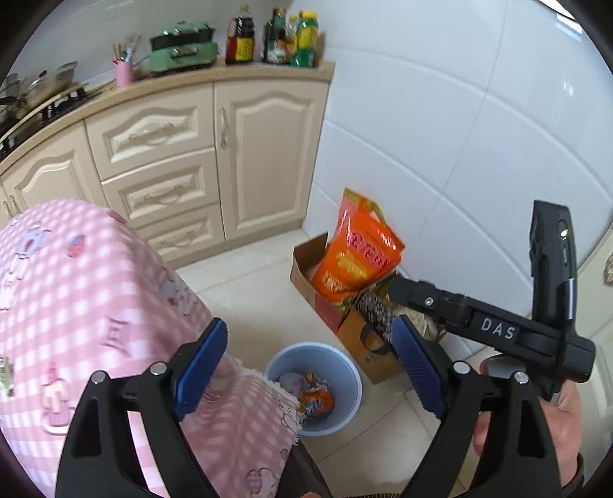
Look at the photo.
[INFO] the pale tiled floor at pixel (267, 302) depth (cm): 93.3
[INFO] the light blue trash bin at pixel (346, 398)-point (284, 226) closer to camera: light blue trash bin at pixel (346, 398)
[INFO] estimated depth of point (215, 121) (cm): 59.7
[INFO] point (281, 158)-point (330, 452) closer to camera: point (330, 452)
